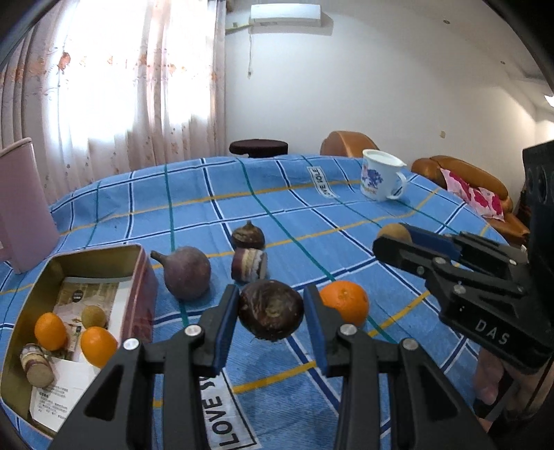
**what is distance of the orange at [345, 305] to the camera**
Approximately 15.4 centimetres

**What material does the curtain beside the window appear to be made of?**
Light, sheer fabric

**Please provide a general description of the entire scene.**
A table covered with a blue patterned cloth holds several round, fruit-like items, a box containing more of them, and a floral mug. Black gripper arms extend over the table, and another black gripper is visible at the right. The background includes a light curtain, a white wall with an air conditioner, and brown seating.

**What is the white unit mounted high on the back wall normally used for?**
It is normally used to cool the air in a room.

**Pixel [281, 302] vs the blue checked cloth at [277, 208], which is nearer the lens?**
Pixel [281, 302]

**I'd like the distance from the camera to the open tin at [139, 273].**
Approximately 15.8 centimetres

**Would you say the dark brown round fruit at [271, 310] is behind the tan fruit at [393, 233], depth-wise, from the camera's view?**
No

